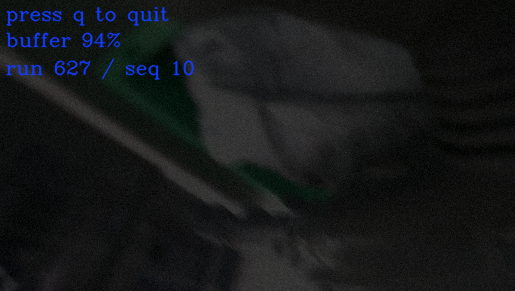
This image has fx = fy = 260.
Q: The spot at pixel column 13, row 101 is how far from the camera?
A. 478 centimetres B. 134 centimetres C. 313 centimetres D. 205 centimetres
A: D.
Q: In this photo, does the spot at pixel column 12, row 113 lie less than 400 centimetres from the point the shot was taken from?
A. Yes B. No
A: A.
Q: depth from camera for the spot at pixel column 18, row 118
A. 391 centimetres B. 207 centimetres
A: B.
